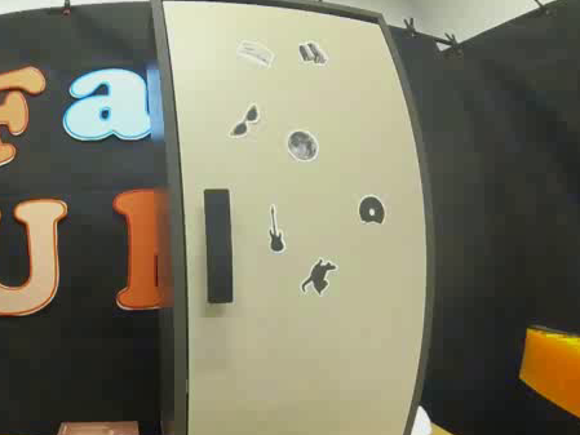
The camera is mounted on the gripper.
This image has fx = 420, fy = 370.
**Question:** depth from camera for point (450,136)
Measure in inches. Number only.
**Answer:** 55.8

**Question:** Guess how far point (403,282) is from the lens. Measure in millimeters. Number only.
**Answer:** 596

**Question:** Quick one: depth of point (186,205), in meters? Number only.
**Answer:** 0.496

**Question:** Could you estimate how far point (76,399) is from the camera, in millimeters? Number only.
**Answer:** 832

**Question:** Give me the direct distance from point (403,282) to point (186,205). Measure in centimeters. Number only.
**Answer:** 33.6

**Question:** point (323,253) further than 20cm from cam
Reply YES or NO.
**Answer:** YES

